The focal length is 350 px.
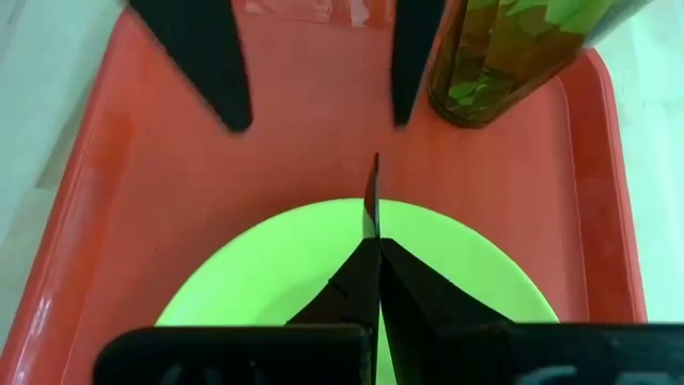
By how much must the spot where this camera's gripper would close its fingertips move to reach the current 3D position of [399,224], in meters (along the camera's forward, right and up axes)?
(0.108, 0.021, 0.000)

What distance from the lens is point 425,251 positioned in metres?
0.22

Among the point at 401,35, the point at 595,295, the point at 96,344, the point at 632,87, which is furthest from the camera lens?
the point at 632,87

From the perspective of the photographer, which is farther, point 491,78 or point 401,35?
point 491,78

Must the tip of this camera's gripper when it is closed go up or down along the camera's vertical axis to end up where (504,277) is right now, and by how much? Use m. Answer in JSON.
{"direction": "down", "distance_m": 0.033}

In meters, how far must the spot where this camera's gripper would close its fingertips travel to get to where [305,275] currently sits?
0.11

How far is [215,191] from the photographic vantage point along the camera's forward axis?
0.23 meters

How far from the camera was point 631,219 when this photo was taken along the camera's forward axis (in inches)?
8.99

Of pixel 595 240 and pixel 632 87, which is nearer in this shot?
pixel 595 240

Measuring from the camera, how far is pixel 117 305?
8.08 inches

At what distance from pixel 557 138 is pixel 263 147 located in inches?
8.72

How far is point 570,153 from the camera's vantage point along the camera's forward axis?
26.2 centimetres

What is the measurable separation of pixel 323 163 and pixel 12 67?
0.24 meters

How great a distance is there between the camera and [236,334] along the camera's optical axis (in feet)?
0.11

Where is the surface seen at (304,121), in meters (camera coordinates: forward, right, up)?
(0.253, -0.032, 0.053)

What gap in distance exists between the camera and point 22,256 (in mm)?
212

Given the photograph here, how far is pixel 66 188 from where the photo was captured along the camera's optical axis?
0.20 metres

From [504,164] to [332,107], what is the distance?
0.439ft

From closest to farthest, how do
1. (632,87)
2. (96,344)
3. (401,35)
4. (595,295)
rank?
1. (401,35)
2. (96,344)
3. (595,295)
4. (632,87)

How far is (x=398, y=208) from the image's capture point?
218mm

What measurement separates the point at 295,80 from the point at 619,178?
0.24 metres

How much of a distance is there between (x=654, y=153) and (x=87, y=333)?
1.358ft

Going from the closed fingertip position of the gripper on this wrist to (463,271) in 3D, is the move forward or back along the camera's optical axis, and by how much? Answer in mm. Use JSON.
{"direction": "forward", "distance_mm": 105}

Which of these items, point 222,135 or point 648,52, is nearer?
point 222,135

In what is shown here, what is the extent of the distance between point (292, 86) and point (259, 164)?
0.219ft

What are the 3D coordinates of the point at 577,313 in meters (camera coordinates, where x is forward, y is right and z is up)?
(0.226, 0.151, -0.079)

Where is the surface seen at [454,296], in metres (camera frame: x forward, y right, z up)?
(0.068, 0.021, -0.020)
